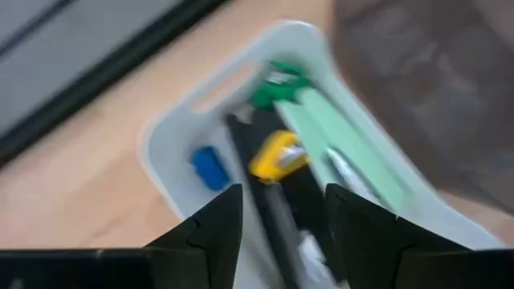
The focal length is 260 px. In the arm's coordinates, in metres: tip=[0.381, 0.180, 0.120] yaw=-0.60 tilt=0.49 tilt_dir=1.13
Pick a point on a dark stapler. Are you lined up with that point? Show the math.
Dark stapler: pixel (276, 200)
Going straight down, the gripper lands at: (283, 187)
Offset right in the image ≈ -0.005 m
Offset up in the image ≈ -0.009 m
Image right, in the arm's axes = (cos(yaw), sin(yaw)) = (cos(-0.60), sin(-0.60)) = (0.825, -0.565)
Image up, in the arm's axes = (-sin(yaw), cos(yaw)) = (0.565, 0.825)
Move = offset right × image right + offset up × image up = -0.005 × (0.825, -0.565) + (-0.009) × (0.565, 0.825) = (-0.009, -0.005) m
Goal = tip + move = (0.381, 0.180) + (-0.009, -0.005) = (0.372, 0.175) m
Length of the move = √((-0.009)² + (-0.005)²) = 0.010 m
Lined up (within 0.02 m)? 0.010 < 0.02, so yes
